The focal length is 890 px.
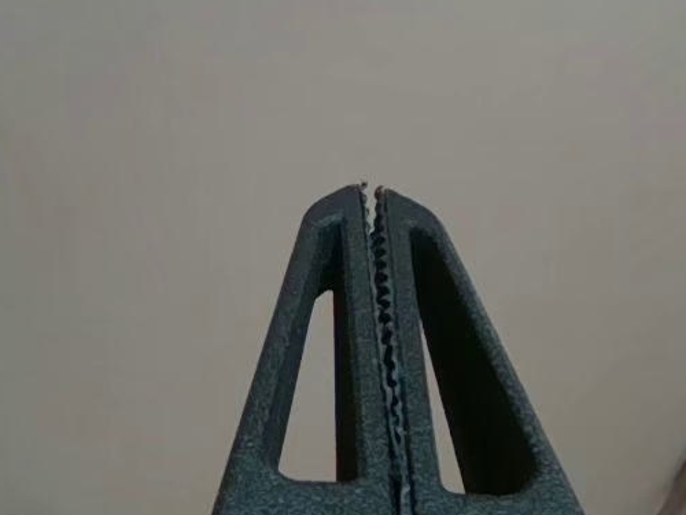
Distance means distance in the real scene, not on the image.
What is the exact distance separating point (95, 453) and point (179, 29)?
17.04 inches

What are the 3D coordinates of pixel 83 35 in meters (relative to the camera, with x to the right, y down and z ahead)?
(-0.175, -0.149, 0.581)

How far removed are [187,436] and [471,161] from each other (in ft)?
1.210

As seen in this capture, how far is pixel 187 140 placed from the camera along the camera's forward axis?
0.627 metres

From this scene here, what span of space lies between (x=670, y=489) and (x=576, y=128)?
0.411 metres

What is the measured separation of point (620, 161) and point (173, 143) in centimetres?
31.8

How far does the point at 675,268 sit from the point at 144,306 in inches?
16.53

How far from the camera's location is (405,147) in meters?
0.632

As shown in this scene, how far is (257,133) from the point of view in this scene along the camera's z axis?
624mm

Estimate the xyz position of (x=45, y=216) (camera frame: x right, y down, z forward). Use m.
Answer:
(-0.229, -0.032, 0.664)

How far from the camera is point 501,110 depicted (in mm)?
616

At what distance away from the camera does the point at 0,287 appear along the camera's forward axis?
2.315ft

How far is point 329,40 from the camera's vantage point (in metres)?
0.583

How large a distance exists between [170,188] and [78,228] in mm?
83

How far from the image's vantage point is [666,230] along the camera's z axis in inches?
26.68

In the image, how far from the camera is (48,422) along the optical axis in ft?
2.613

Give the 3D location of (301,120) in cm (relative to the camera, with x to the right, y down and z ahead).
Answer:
(-3.1, -9.5, 61.7)

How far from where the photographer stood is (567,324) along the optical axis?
72.9cm
